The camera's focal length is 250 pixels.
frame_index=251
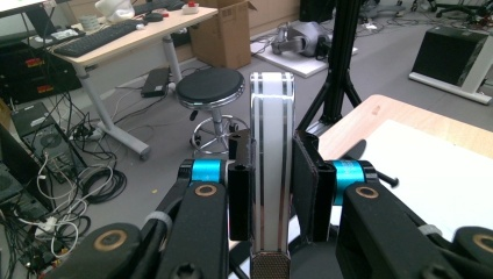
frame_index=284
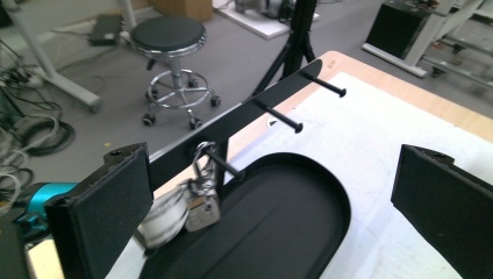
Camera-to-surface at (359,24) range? around 234.0cm
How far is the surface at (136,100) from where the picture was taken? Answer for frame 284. around 143.2cm
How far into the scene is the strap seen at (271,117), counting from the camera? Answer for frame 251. around 9.1cm
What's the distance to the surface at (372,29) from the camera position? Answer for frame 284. around 191.3cm
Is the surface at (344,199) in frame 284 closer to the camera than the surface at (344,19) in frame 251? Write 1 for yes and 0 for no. 1
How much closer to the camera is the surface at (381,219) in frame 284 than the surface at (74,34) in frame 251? 85.1cm
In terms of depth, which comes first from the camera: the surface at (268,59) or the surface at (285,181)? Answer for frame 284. the surface at (285,181)
